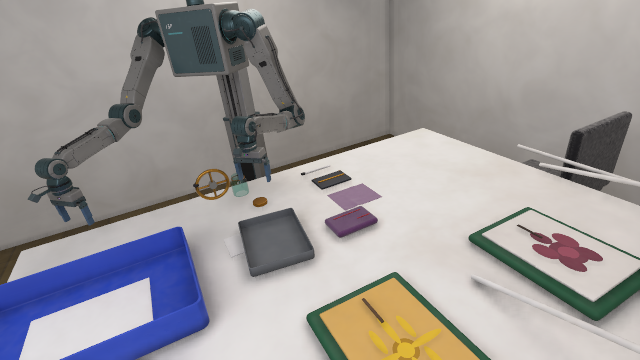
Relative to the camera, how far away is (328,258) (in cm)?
104.0

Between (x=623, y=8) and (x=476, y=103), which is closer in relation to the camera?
(x=623, y=8)

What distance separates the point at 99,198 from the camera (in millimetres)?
2726

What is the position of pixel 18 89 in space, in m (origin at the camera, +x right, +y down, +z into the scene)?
(-1.988, -0.597, 2.249)

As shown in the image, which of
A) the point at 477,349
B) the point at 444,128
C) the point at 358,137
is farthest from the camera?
the point at 358,137

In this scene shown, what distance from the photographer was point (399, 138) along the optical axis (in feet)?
5.988

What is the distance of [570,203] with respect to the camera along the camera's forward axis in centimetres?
116.5

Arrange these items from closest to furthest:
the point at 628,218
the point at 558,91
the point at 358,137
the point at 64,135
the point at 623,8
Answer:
1. the point at 628,218
2. the point at 623,8
3. the point at 558,91
4. the point at 64,135
5. the point at 358,137

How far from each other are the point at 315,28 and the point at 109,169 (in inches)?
81.59

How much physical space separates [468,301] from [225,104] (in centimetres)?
141.9

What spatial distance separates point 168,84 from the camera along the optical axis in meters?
2.645

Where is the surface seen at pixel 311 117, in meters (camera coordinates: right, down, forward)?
(-0.083, -0.610, 3.329)

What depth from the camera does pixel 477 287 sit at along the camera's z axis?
88.5 centimetres

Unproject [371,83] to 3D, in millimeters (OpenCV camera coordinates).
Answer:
(529, -990, 3500)

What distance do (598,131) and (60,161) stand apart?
6.833 feet

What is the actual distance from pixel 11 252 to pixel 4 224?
0.212 metres

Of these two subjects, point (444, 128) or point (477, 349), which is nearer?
point (477, 349)

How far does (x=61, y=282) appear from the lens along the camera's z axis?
3.317 ft

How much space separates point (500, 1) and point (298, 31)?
1.551 m

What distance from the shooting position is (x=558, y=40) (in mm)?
2052

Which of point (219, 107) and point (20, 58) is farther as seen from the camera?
point (219, 107)

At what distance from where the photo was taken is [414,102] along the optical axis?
3343 mm

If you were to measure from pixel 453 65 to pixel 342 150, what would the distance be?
4.324 feet
